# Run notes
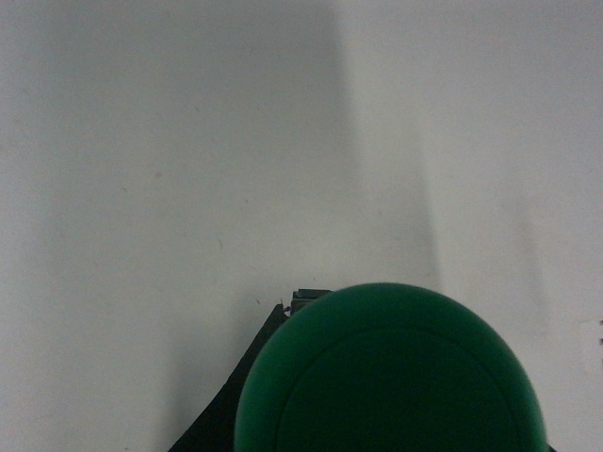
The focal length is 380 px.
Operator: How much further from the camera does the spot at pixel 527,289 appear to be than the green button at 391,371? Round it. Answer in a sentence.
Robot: The spot at pixel 527,289 sits 8 centimeters further back.
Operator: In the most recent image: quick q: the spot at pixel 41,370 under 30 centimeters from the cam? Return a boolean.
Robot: true
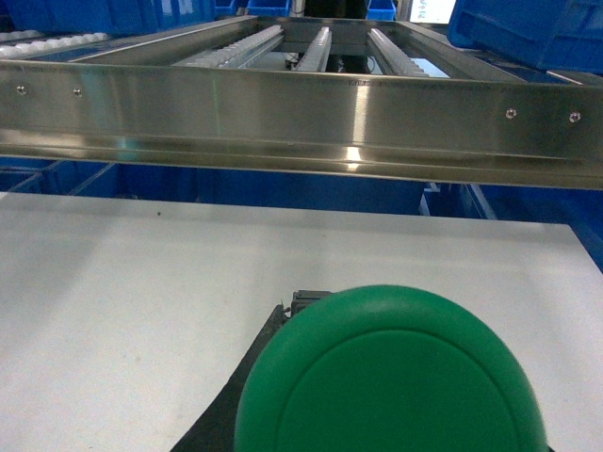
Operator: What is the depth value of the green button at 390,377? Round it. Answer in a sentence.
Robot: It's 6 centimeters away.
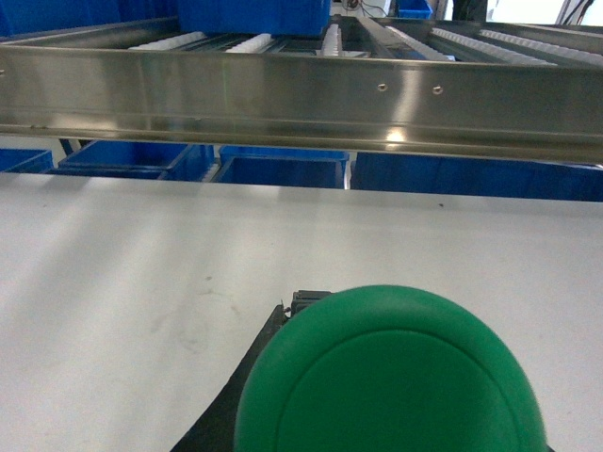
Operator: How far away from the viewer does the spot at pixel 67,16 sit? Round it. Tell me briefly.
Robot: Roughly 62 centimeters from the viewpoint.
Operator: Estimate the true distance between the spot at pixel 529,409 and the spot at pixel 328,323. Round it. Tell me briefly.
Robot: Straight line: 4 centimeters.
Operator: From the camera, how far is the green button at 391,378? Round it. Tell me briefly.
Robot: 6 centimeters.
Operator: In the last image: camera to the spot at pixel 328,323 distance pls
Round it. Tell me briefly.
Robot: Approximately 7 centimeters.
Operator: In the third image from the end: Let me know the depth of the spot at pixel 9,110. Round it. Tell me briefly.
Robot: 15 centimeters, roughly.
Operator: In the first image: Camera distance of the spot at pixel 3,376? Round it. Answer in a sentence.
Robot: It's roughly 13 centimeters from the lens.
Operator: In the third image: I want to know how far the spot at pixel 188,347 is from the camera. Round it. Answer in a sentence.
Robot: I'd say 33 centimeters.
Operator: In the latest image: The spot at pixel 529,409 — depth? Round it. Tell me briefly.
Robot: Roughly 6 centimeters from the viewpoint.
